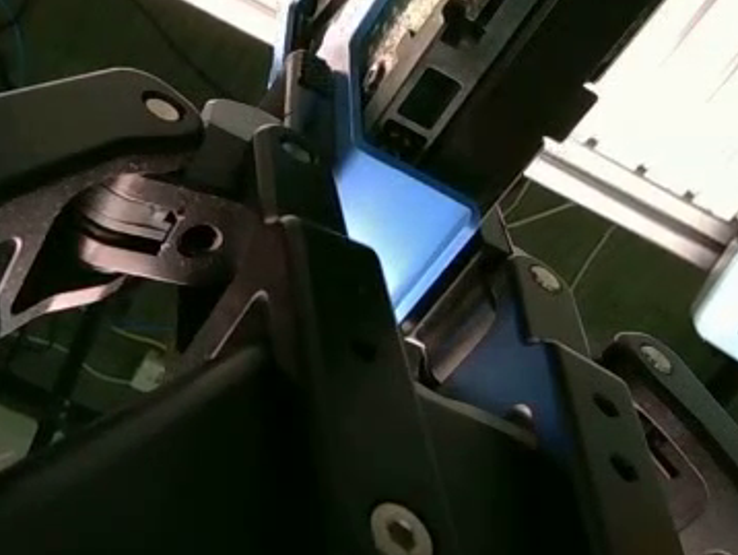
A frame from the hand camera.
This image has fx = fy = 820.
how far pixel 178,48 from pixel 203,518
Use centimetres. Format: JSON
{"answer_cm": 136.2}

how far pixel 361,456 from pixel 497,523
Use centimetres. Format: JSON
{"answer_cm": 2.0}

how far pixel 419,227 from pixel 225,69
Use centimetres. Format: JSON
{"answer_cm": 129.9}

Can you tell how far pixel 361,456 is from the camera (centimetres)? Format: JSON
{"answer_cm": 7.3}

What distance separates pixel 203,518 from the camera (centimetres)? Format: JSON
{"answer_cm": 6.8}

